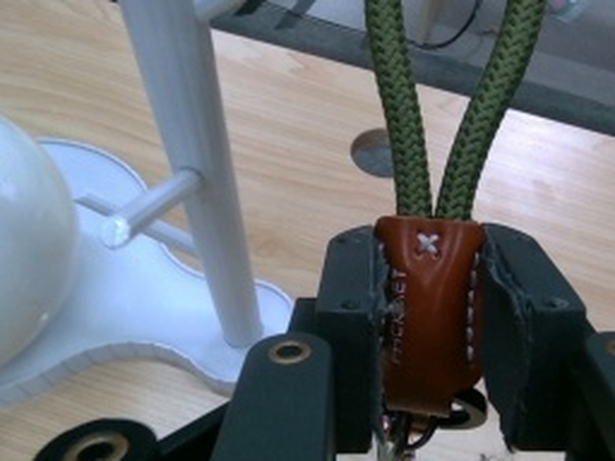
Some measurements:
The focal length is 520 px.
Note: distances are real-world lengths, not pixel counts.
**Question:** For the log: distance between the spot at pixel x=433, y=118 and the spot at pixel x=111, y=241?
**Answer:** 31.1 centimeters.

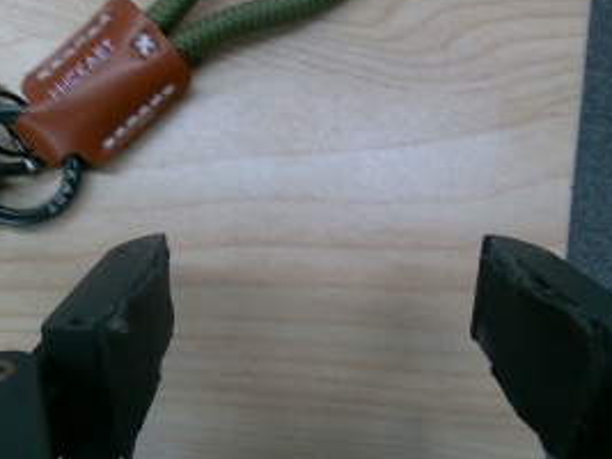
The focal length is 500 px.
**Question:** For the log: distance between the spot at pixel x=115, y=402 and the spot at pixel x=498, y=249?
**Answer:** 7.0 centimeters.

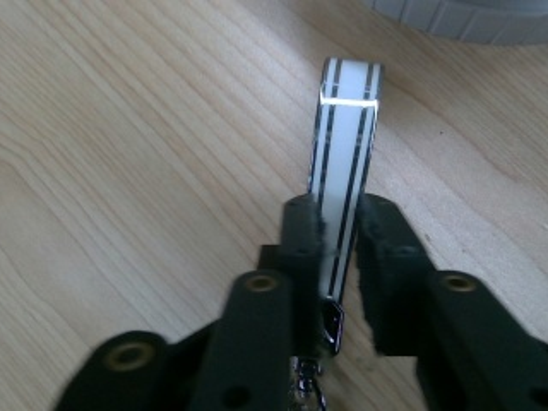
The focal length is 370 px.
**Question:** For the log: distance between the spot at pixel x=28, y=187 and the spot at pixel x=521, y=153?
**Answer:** 16.7 centimeters.

